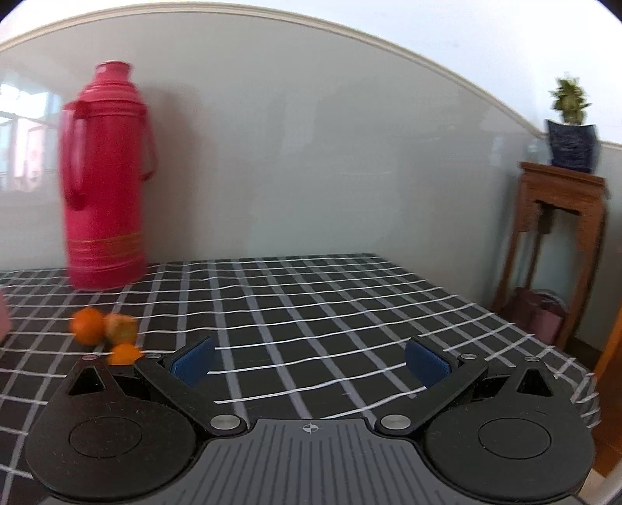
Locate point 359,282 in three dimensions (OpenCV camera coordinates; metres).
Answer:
(0.084, 0.024, 0.485)

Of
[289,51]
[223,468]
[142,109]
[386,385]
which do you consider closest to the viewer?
[223,468]

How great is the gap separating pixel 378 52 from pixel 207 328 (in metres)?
0.697

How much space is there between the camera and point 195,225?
1.724 ft

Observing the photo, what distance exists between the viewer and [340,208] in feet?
2.064

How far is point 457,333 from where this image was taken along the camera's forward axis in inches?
12.99

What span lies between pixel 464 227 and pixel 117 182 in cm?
88.8

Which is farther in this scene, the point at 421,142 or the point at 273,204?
the point at 421,142

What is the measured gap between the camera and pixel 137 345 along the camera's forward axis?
10.03 inches

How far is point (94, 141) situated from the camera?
0.290 metres

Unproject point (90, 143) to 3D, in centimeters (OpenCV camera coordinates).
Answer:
(-29.7, -17.1, 28.6)

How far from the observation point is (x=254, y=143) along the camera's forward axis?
522 millimetres

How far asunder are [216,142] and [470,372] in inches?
21.57

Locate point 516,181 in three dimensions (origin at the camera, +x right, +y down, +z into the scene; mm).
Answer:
(790, -331, 868)

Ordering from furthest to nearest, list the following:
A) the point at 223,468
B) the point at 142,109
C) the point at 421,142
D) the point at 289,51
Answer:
1. the point at 421,142
2. the point at 289,51
3. the point at 142,109
4. the point at 223,468

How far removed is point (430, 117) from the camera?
64.9cm

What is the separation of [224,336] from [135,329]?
0.314 feet

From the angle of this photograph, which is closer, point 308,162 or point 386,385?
point 386,385

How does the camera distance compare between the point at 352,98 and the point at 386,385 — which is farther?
the point at 352,98

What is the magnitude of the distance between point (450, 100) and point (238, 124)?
597 millimetres

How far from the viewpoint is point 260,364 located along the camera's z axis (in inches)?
10.10

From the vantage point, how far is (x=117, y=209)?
352mm

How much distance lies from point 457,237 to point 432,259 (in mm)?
123
